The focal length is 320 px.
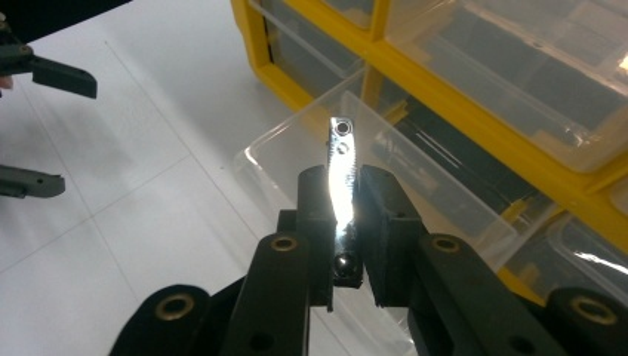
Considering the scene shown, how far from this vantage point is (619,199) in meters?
0.121

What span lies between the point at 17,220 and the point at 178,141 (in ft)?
0.450

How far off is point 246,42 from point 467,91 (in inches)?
7.94

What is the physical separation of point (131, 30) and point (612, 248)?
0.451m

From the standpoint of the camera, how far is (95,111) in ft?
1.010

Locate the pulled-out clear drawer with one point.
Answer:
[296, 152]

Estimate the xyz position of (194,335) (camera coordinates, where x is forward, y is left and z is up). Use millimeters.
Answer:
(51, 19, -25)

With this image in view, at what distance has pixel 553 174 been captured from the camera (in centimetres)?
13.3

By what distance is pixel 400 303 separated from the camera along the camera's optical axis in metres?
0.077

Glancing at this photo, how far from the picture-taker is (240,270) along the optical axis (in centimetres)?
23.6

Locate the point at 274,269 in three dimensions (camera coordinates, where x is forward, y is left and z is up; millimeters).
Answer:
(61, 7, -17)

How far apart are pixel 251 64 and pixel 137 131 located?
12.3 cm

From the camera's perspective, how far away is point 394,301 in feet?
0.251

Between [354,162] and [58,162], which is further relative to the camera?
[58,162]

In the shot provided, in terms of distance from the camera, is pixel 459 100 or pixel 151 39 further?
pixel 151 39

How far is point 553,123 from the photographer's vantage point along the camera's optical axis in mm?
129

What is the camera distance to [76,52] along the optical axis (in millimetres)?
347

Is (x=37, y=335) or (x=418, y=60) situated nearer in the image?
(x=418, y=60)
